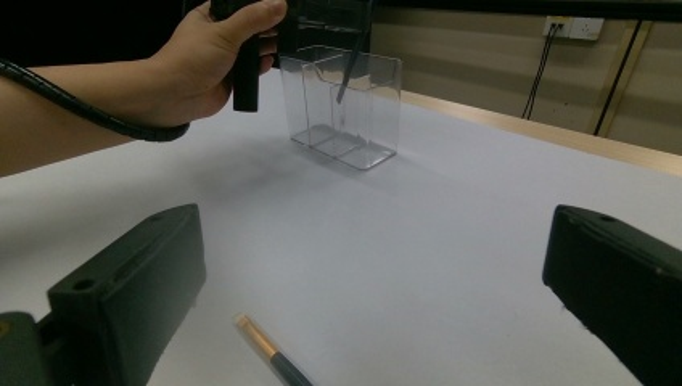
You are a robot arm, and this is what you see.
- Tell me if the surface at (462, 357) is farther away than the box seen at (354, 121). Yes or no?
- No
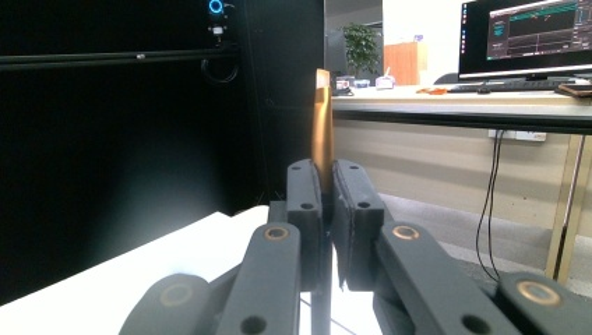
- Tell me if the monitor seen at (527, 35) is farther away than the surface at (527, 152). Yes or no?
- Yes
